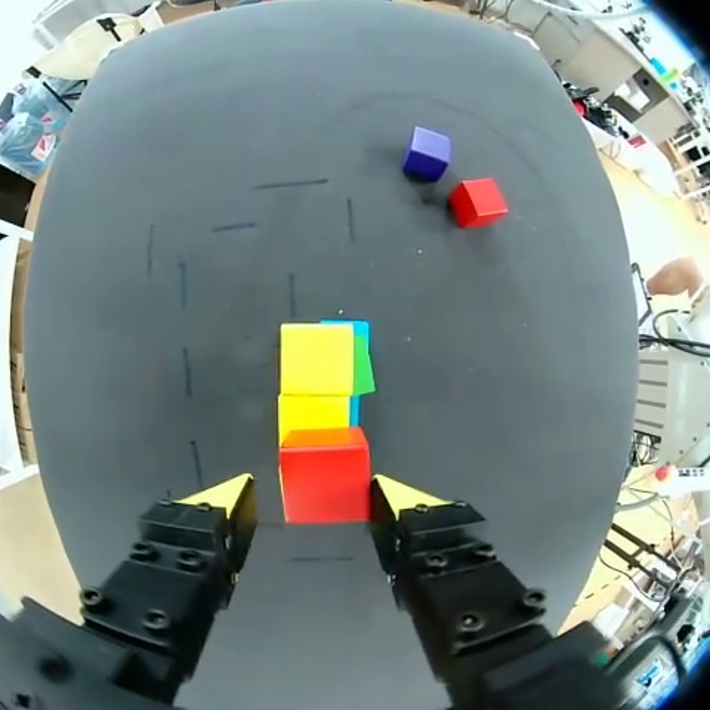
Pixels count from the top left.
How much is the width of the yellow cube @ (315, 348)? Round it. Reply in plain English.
The width of the yellow cube @ (315, 348) is 3 cm.
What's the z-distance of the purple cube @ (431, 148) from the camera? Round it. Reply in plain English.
The purple cube @ (431, 148) is at a depth of 18 cm.
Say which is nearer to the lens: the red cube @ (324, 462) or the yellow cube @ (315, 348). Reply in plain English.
Looking at the red cube @ (324, 462) and the yellow cube @ (315, 348), the camera sits closer to the red cube.
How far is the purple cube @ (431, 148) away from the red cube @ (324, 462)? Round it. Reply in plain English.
The Euclidean distance from the purple cube @ (431, 148) to the red cube @ (324, 462) measures 23 cm.
